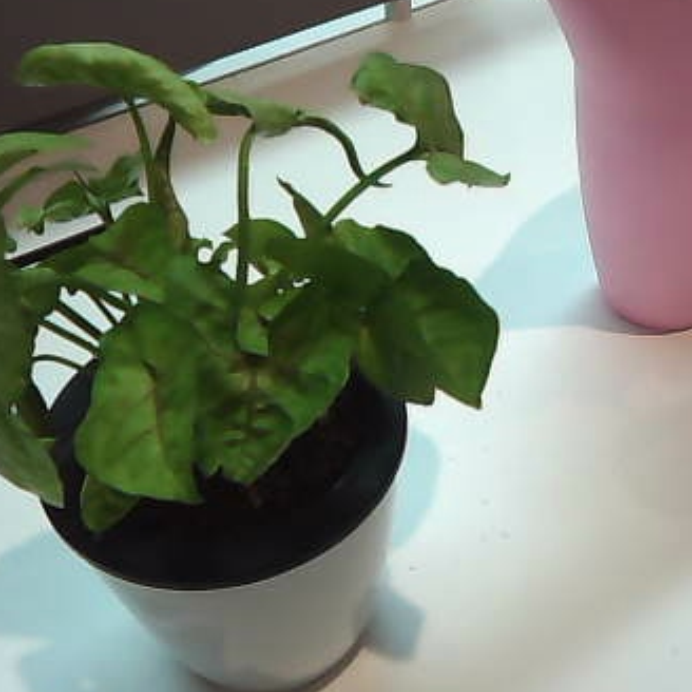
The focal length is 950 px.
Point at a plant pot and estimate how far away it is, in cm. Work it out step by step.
Location: (258, 593)
Opposite edges: (53, 526), (386, 534)
Size in pixels = √((386 − 53)² + (534 − 526)²) = 333 px
Real size ≈ 11.5 cm
Distance = focal length × real size ÷ size in pixels = 950 × 11.5 ÷ 333 = 32.8 cm
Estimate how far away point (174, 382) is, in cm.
24.9
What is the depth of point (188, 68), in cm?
74.3
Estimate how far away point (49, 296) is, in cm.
27.2
